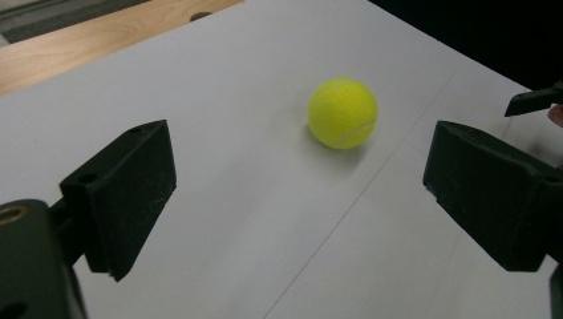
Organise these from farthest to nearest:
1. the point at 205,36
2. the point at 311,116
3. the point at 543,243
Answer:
the point at 205,36 → the point at 311,116 → the point at 543,243

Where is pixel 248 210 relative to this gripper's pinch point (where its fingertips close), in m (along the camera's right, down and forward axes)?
(-0.032, 0.047, 0.132)

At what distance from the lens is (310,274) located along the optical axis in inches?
8.67

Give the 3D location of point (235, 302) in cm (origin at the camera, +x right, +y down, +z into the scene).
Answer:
(-3.2, 9.9, 20.0)

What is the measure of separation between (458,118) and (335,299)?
0.284 m

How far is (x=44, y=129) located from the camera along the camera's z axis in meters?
0.251

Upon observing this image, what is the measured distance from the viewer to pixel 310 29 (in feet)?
1.362

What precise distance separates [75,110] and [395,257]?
0.316 meters

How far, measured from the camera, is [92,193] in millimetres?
61

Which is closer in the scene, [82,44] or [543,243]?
[543,243]

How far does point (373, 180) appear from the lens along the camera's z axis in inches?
11.13

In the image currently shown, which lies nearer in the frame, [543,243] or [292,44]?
[543,243]

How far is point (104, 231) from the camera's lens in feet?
0.213

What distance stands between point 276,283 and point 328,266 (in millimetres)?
44

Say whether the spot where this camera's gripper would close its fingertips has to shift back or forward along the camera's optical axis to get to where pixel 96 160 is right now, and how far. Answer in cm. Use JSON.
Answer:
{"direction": "back", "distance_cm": 3.6}

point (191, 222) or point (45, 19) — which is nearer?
point (191, 222)

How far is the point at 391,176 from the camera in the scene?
290 millimetres

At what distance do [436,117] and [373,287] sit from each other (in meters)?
0.234

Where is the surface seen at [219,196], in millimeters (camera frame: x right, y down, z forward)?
(-52, 31, 243)

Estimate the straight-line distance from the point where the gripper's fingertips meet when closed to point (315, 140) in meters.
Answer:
0.193

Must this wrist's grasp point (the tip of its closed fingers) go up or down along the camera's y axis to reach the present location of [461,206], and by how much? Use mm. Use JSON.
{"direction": "down", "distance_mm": 18}

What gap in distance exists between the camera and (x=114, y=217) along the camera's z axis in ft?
0.219

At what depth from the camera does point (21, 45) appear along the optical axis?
0.332m

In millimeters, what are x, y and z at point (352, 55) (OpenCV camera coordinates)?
(99, -145, 399)

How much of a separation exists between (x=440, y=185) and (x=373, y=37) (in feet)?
1.345

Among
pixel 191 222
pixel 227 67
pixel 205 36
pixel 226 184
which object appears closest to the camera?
pixel 191 222

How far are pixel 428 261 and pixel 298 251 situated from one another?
11.4 cm
